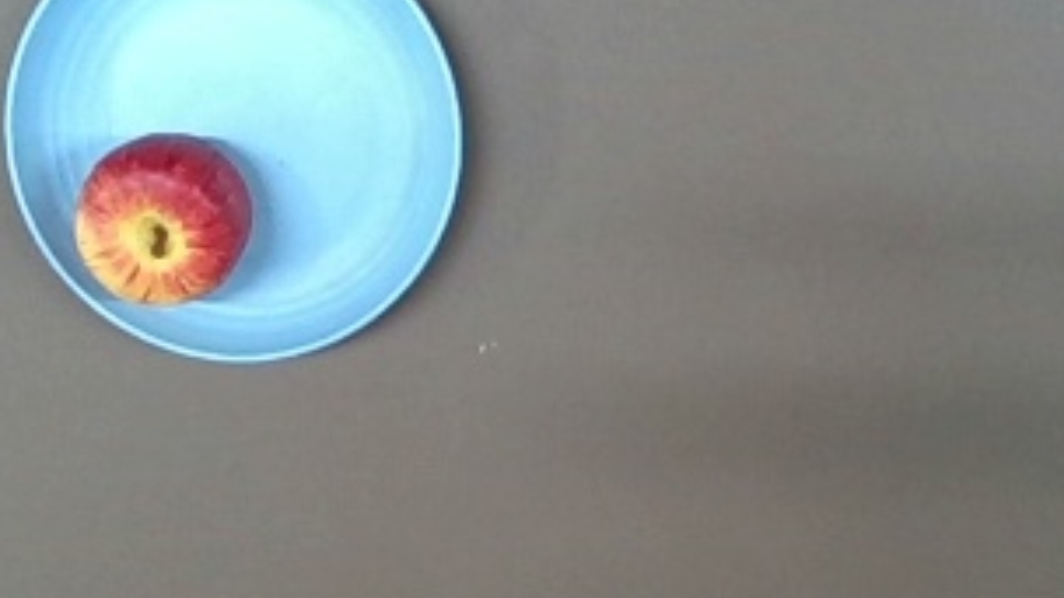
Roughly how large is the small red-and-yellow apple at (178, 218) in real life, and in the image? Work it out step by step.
Actual span ≈ 6.9 cm
Edge pixels: (78, 218), (250, 218)
Span in the image = 250 - 78 = 172 px
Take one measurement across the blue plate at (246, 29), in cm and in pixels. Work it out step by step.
Actual span ≈ 19.7 cm
Edge pixels: (8, 132), (460, 132)
Span in the image = 460 - 8 = 452 px
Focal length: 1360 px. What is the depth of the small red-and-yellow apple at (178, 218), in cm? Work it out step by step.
Distance = focal length × actual span / span in the image = 1360 × 6.9 / 172 = 54.6 cm
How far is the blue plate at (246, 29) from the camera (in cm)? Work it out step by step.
Distance = focal length × actual span / span in the image = 1360 × 19.7 / 452 = 59.3 cm
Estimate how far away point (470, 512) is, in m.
0.64
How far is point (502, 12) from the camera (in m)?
0.60
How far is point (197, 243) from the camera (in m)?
0.56
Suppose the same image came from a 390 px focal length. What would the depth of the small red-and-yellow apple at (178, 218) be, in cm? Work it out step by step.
Distance = focal length × actual span / span in the image = 390 × 6.9 / 172 = 15.6 cm
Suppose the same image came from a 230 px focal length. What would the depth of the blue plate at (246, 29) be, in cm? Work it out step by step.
Distance = focal length × actual span / span in the image = 230 × 19.7 / 452 = 10.0 cm
